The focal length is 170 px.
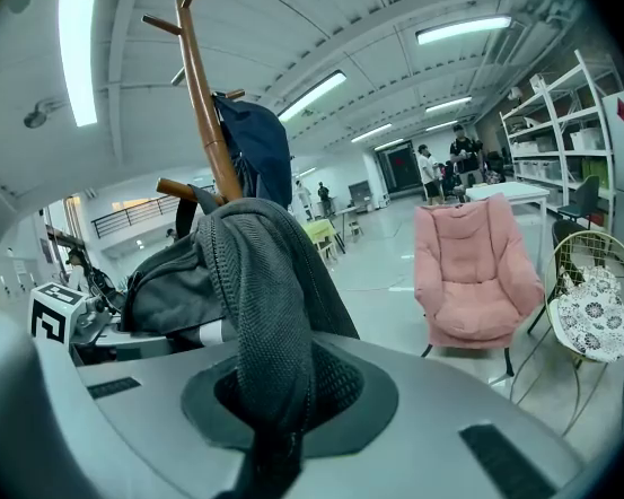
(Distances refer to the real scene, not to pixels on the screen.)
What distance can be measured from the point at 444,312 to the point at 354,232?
348.9 cm

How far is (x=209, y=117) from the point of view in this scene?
0.187m

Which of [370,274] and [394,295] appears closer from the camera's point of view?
[394,295]

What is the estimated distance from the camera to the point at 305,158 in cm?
437.8

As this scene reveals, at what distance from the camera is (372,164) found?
4.638m

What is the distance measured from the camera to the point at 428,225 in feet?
3.336

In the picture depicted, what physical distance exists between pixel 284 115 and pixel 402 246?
9.235ft

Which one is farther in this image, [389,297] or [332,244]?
[332,244]

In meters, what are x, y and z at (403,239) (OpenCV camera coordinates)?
(1.679, -0.174, 2.958)

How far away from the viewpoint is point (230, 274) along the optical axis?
82 millimetres

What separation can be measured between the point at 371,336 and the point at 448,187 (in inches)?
191.09

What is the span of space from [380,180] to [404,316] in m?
4.539

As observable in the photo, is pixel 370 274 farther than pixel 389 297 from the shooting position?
Yes

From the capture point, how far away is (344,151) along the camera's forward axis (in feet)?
14.617

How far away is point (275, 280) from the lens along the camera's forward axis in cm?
8.9

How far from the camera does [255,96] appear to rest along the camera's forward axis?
1.905 metres

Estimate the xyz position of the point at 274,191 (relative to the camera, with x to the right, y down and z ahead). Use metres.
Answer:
(-0.051, -0.080, 0.224)
